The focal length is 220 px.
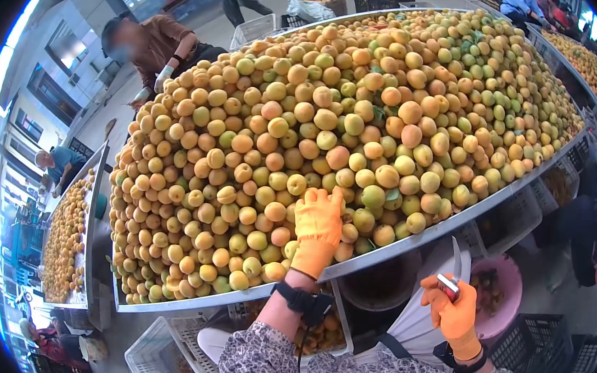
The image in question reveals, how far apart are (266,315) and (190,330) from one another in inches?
27.14

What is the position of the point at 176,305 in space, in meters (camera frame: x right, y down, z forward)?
(-0.320, 0.303, 0.446)

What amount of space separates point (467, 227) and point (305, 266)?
58.5 cm

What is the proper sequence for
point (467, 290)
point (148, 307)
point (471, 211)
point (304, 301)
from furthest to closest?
point (148, 307) > point (471, 211) > point (304, 301) > point (467, 290)

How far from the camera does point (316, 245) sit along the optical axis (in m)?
0.344

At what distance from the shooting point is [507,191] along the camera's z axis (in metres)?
0.345

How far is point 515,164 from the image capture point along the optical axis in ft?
1.165

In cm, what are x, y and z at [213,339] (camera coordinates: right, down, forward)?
(-22.5, 38.9, 43.3)

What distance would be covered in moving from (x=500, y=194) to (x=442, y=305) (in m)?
0.336

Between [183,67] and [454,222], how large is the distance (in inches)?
53.74

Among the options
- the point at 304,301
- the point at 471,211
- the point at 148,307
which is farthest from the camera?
the point at 148,307

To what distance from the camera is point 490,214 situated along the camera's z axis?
0.633 metres

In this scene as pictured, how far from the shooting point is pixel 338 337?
1.811ft

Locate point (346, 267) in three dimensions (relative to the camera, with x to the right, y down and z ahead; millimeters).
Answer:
(95, 160, 410)

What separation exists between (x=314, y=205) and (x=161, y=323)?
80.1 centimetres

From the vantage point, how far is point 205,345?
42.2 cm

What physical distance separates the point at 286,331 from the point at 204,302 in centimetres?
25.4

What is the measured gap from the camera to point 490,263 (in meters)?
0.571

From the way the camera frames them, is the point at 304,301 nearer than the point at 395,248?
Yes

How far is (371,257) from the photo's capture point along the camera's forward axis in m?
0.402

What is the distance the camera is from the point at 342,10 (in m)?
1.541

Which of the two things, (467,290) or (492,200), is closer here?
(467,290)
